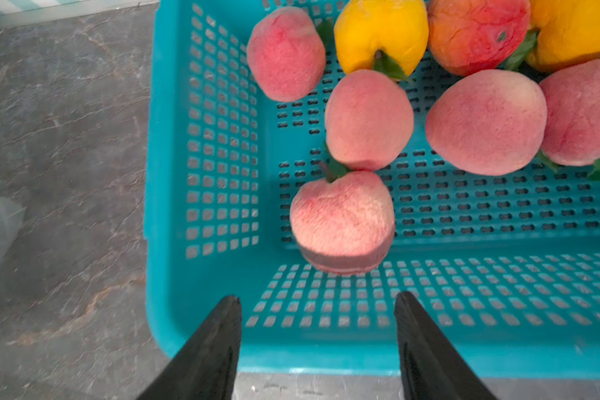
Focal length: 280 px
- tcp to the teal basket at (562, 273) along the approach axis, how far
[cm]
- 7.0 cm.
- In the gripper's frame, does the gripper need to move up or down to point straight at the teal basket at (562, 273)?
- Down.
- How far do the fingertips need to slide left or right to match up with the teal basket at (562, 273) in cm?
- 16.0 cm right.
